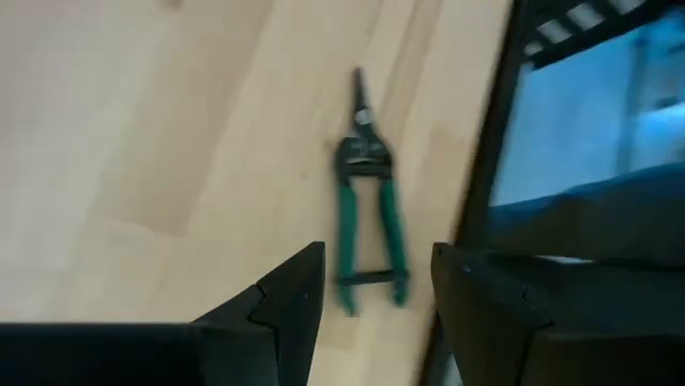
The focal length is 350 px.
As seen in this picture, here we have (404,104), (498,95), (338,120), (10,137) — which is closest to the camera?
(10,137)

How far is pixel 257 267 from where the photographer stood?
0.699 ft

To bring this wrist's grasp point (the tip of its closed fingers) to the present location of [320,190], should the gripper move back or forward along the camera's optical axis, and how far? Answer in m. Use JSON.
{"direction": "forward", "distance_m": 0.122}

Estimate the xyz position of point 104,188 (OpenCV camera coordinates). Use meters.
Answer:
(-0.127, -0.004, 0.181)

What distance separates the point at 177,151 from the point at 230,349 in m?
0.181

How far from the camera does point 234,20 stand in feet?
0.696

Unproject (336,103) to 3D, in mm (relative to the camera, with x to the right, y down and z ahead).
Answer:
(-6, -64, 239)

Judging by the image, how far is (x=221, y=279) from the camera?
0.669 feet

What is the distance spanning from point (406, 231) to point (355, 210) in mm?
50

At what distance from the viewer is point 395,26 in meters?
0.262

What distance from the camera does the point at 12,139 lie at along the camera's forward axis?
6.53 inches

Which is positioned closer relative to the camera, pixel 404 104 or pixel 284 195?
pixel 284 195

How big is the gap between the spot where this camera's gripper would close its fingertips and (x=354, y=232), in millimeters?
121

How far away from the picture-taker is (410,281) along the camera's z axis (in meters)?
0.260

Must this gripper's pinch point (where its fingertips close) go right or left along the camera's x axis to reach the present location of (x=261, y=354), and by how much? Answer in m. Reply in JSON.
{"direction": "left", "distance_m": 0.023}

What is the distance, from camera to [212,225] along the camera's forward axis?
0.665 feet

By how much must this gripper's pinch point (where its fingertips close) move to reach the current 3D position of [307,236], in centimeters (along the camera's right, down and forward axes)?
(-3.5, 0.7, 11.8)

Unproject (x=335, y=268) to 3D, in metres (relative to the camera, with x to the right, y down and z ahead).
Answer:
(-0.007, 0.049, 0.234)

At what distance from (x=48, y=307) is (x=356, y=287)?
17.0cm

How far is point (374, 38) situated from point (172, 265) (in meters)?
0.204

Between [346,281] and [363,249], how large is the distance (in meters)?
0.029

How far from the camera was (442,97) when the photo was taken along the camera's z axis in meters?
0.279

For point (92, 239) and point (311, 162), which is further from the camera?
point (311, 162)

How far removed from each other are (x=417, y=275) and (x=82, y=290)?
0.687 feet

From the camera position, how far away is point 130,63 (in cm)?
18.7

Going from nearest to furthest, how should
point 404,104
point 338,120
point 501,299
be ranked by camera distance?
point 501,299 < point 338,120 < point 404,104
